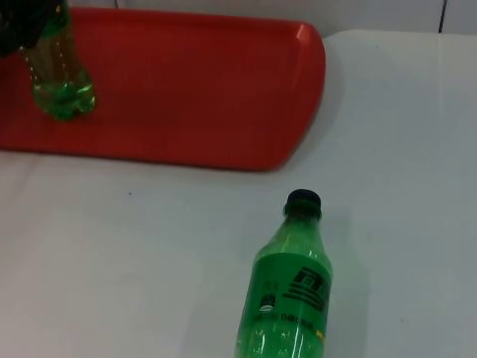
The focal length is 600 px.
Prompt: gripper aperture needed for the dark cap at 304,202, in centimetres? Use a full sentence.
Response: The dark cap at 304,202 is roughly 2.7 centimetres across.

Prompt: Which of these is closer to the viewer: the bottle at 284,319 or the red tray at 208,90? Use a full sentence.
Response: In this photo, of the bottle at 284,319 and the red tray at 208,90, the one closer to the camera is the bottle.

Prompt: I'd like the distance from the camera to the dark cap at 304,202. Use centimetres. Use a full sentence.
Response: In this image, the depth of the dark cap at 304,202 is roughly 48.3 centimetres.

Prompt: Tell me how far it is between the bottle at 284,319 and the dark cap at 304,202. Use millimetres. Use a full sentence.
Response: Taking depth into account, the bottle at 284,319 and the dark cap at 304,202 are 125 millimetres apart.

